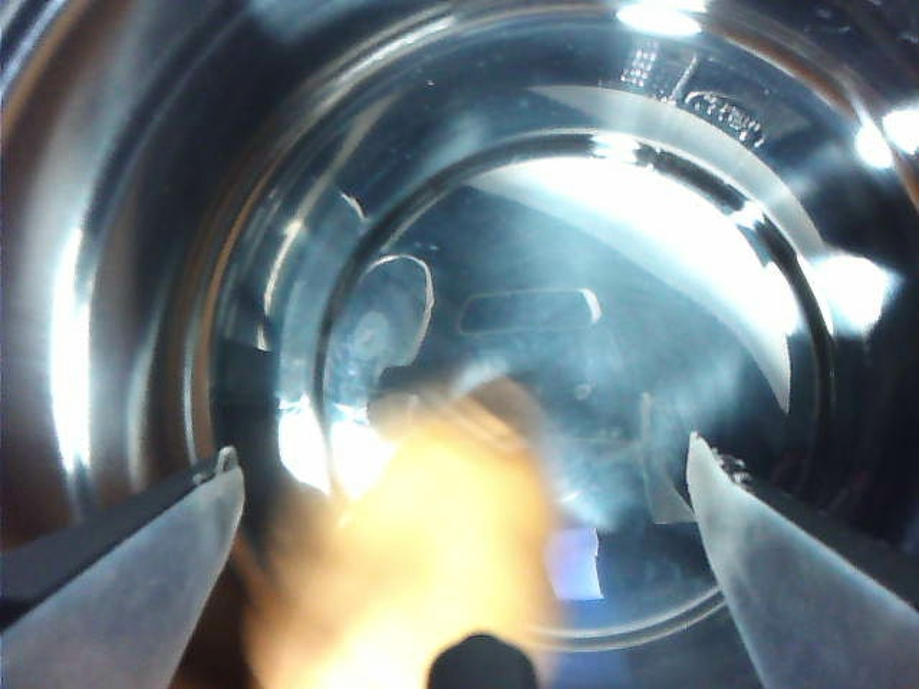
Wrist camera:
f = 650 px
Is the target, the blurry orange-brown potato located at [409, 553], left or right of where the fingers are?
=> left
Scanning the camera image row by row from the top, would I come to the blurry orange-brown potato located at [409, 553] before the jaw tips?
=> no
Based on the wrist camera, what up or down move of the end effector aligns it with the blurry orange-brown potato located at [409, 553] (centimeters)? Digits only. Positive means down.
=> 3.6
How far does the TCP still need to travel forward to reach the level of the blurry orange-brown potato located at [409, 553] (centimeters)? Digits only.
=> 1.7
